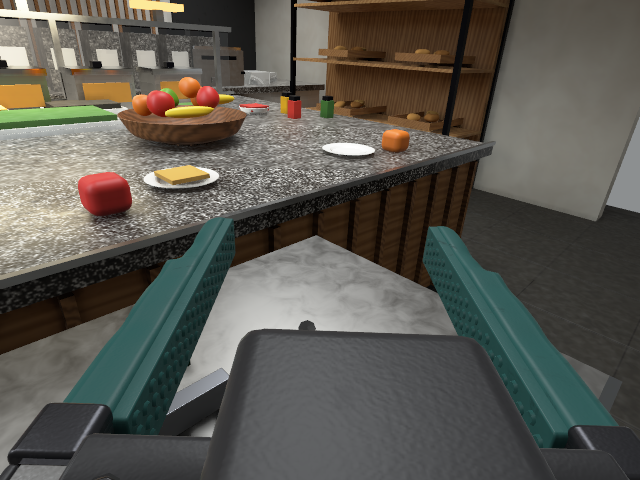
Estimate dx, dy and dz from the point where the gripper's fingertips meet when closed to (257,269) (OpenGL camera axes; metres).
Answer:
(-0.166, -0.076, -0.850)

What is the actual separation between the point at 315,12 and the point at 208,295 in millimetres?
6173

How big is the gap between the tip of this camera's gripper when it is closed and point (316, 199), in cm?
121.2

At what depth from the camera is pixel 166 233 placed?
3.292 ft

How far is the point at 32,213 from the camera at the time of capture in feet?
3.70

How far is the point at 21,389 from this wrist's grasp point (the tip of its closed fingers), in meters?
0.72

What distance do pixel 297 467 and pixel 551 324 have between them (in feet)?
8.67

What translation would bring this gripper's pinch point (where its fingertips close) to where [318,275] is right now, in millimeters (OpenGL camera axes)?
(-8, -90, -836)

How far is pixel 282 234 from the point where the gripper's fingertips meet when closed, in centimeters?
123.8

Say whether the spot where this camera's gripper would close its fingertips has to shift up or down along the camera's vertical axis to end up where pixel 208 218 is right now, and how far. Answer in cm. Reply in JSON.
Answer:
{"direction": "up", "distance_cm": 6.3}

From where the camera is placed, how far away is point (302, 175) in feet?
5.17

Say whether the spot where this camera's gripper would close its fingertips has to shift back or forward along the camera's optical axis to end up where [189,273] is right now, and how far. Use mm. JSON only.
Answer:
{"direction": "back", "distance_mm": 47}

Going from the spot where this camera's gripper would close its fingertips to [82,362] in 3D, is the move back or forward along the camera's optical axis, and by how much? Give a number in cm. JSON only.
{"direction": "forward", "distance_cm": 53.4}

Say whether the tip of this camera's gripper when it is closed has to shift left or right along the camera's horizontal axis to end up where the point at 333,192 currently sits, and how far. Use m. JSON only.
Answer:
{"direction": "right", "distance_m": 0.044}

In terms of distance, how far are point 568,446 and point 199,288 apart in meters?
0.10

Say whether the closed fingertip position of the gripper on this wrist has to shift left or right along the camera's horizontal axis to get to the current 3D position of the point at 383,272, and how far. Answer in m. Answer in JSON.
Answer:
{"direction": "right", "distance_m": 0.162}

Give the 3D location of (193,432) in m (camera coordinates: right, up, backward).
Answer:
(-0.188, -0.286, -0.586)

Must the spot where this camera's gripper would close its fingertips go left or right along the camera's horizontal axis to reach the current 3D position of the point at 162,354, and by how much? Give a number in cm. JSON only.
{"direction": "left", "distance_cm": 4.1}

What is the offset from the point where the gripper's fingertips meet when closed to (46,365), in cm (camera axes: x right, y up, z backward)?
(-48.4, -22.0, -52.4)

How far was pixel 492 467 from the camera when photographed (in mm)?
34
